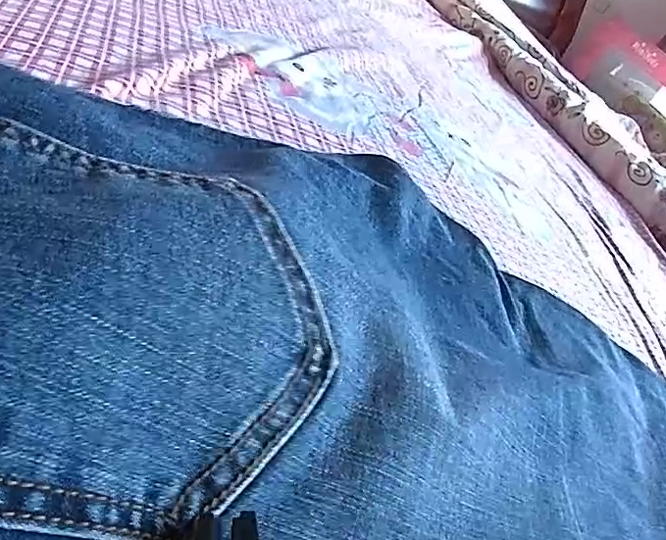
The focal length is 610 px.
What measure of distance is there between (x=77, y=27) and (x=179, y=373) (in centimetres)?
24.1

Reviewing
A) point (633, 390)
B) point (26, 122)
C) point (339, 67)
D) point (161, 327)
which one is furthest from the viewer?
point (339, 67)

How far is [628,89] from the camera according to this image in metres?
1.801

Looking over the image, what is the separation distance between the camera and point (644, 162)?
902mm

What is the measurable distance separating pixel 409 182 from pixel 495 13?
3.979 feet

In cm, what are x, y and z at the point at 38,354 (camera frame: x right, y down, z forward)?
(-5.1, 1.4, 9.6)

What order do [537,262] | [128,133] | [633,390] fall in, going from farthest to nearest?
[537,262]
[633,390]
[128,133]

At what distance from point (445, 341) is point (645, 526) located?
12.9 centimetres

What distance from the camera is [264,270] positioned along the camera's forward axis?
0.484 feet

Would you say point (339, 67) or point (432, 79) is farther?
point (432, 79)

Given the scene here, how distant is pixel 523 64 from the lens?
3.598 ft

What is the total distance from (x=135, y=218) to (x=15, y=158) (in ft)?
0.121

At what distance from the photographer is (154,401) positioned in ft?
0.360

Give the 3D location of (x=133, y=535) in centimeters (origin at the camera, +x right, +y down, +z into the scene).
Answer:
(-3.4, 4.6, 9.5)

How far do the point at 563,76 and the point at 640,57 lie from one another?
2.982 feet

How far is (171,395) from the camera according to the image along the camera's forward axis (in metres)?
0.113

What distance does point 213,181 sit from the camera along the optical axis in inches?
6.45

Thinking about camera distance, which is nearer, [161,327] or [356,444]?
[161,327]

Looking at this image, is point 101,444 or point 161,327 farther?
point 161,327

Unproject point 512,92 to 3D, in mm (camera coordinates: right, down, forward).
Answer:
(336, -332, 1052)

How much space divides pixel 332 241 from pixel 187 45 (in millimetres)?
204

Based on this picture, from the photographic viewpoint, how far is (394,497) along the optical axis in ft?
0.482

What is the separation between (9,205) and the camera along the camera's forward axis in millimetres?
116
